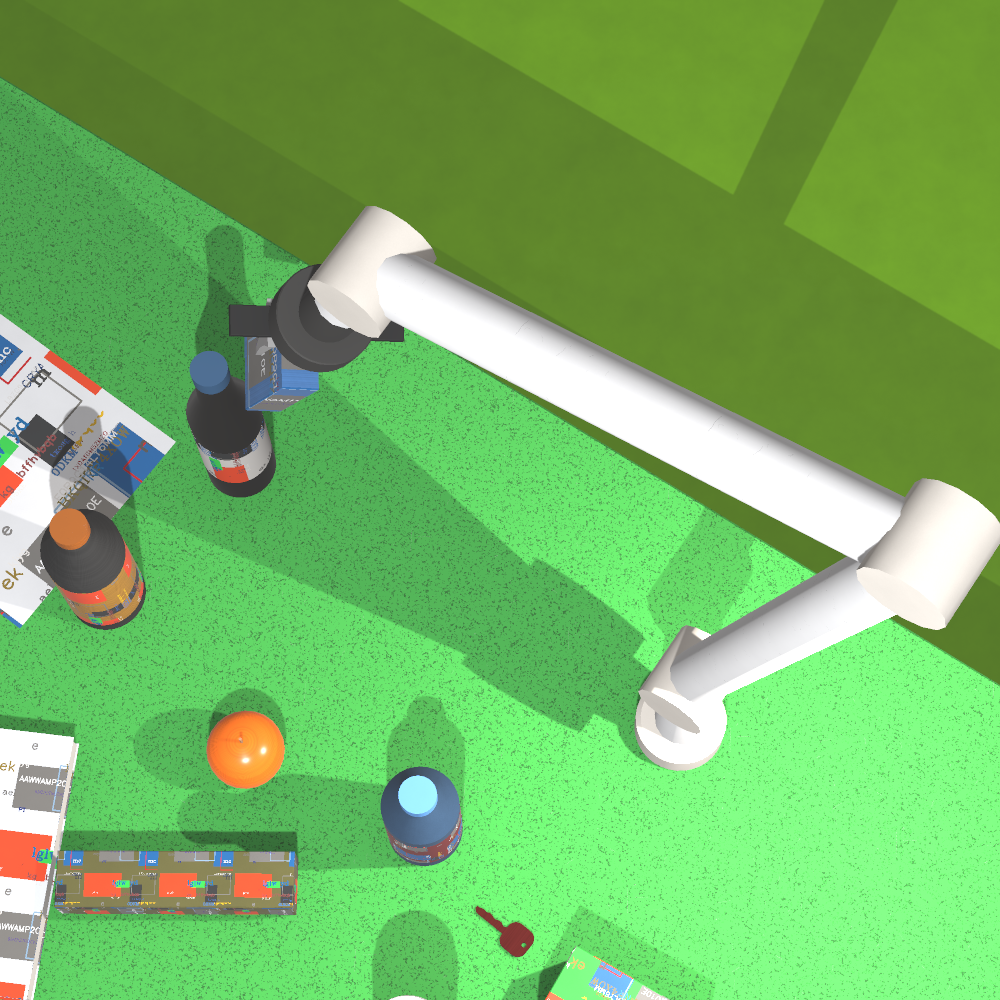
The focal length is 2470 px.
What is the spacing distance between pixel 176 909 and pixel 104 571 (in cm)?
28.1

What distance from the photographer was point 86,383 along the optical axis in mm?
2171

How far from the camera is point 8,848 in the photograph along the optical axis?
6.619ft

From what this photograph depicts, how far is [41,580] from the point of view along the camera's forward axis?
6.939ft

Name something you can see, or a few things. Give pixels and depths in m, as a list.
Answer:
- box (176, 882): 1.996 m
- key (510, 934): 2.014 m

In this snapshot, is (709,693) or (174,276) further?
(174,276)

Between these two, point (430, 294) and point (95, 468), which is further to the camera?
point (95, 468)

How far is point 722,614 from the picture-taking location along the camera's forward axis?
2099mm

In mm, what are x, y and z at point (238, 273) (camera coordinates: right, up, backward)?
(-233, 202, -2202)

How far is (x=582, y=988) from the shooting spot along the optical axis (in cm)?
193.0

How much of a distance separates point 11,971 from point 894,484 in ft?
4.94

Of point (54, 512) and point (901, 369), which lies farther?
point (901, 369)

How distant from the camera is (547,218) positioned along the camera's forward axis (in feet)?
10.67

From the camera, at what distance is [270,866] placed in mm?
1999

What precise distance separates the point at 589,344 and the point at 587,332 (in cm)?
172.4

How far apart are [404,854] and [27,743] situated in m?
0.33

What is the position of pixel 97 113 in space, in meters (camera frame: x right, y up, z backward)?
(-0.539, 0.517, -3.307)

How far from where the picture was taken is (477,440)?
2.15 meters
